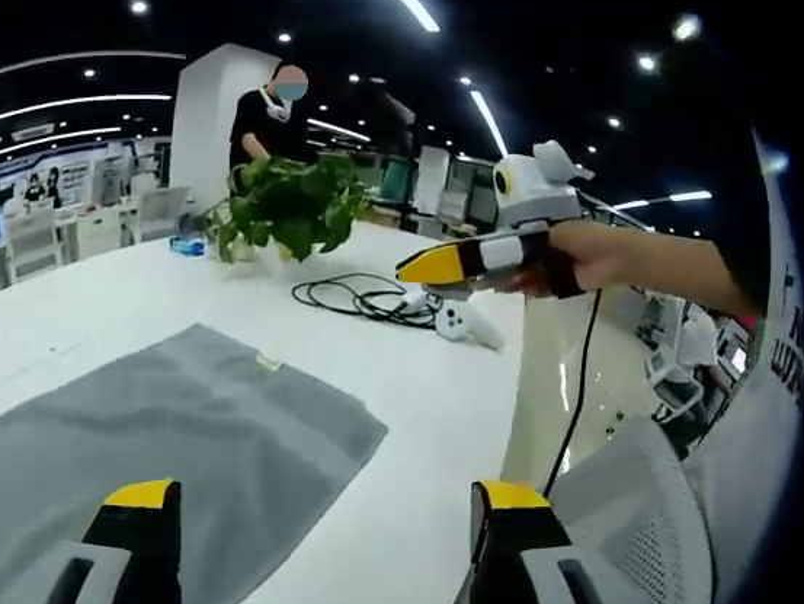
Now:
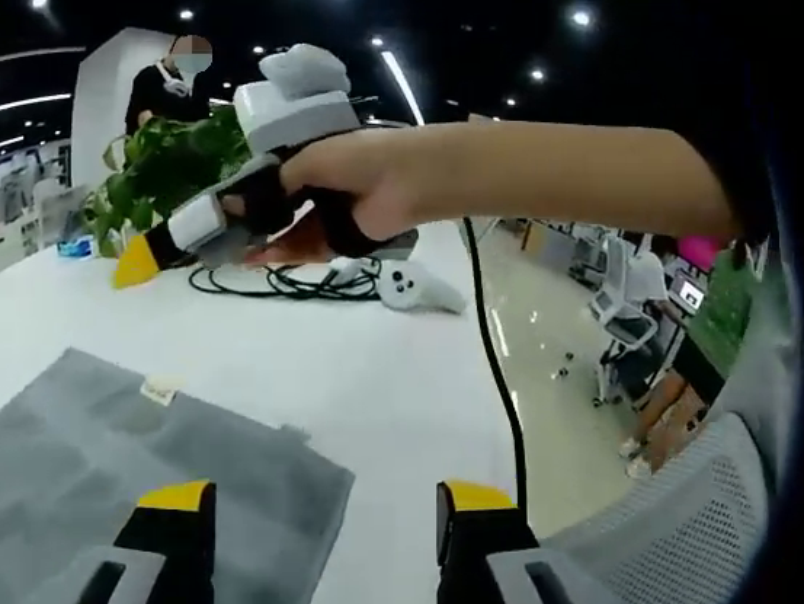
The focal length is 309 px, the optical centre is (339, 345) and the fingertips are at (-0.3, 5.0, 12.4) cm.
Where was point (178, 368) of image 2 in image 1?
[283, 350]
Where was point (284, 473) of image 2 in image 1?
[345, 418]
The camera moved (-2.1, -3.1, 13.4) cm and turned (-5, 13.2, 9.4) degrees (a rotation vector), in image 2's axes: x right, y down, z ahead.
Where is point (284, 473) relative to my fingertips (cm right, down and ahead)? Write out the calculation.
In image 1: (345, 418)
Lens distortion: too large to triangulate
Estimated depth ~ 19.6 cm
Right of the camera ~ -3.8 cm
Down from the camera ~ 8.7 cm
From the fingertips = (right, down, depth) - fingertips = (-3.8, 8.7, 19.6) - (-0.3, 5.0, 12.4) = (-3.5, 3.7, 7.2) cm
Between the fingers? no
